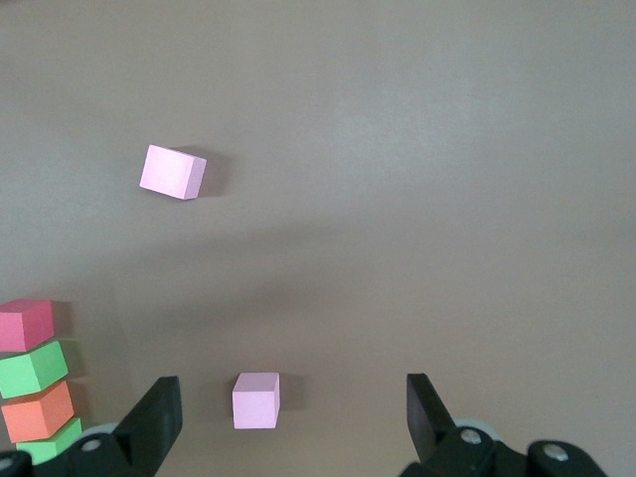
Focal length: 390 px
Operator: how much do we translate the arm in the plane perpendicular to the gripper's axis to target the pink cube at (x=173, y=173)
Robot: 18.3 centimetres left, 10.8 centimetres up
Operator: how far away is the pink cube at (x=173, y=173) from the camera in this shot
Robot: 51.6 centimetres
